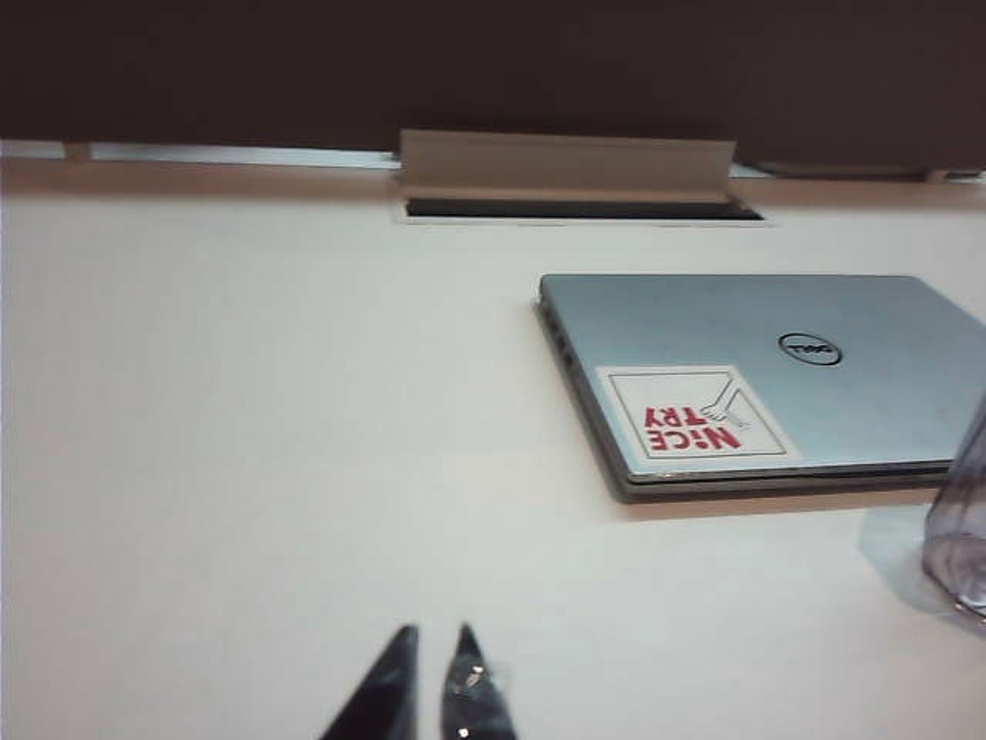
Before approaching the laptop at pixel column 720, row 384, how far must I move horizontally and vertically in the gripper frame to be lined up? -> right by 13.5 cm; down by 13.1 cm
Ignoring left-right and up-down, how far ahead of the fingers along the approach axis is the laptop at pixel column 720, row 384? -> 30.0 cm
